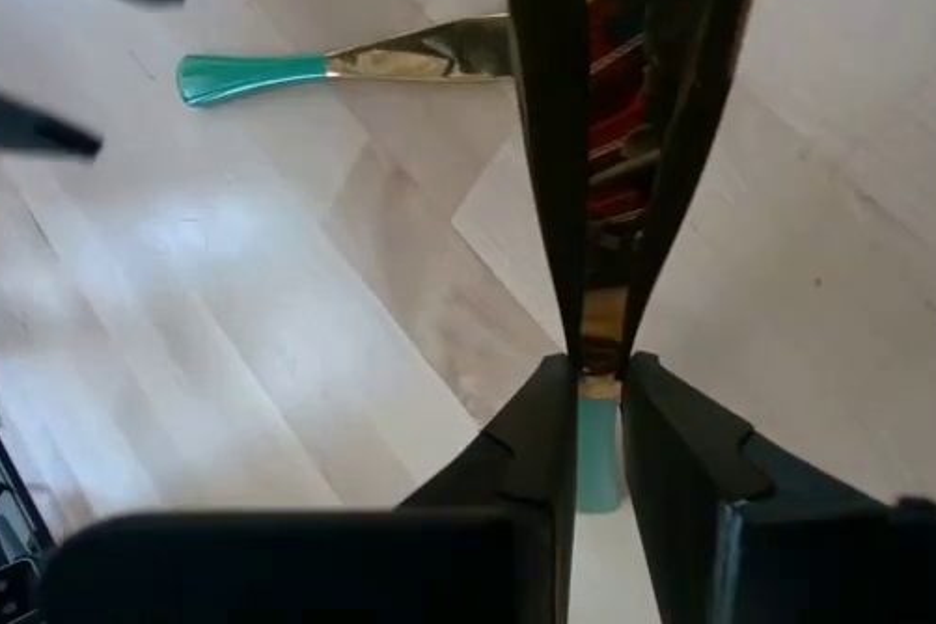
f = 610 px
Would the test x > width / 2 evaluate to true for the teal handle at (215, 77)?
=> no
The arm sets a ruler down so it separates the teal handle at (215, 77) from the gold blade at (455, 53). Which side of the ruler is the teal handle at (215, 77) on in the image, right or left?
=> left
